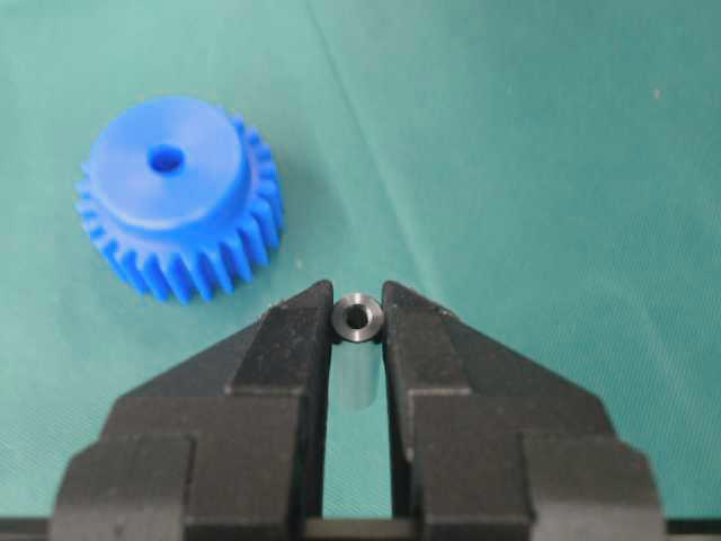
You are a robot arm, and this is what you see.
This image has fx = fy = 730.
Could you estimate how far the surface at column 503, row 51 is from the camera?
35.4cm, roughly.
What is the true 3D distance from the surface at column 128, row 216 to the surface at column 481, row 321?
Around 14.0cm, point to point.
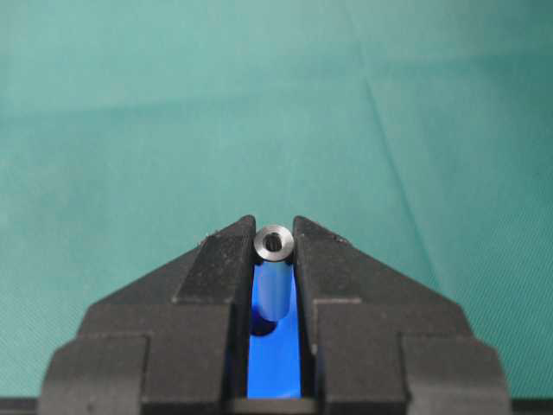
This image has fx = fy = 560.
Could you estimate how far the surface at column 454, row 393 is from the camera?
7.7cm, roughly.
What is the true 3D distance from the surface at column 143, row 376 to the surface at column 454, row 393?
Around 4.3cm, point to point.
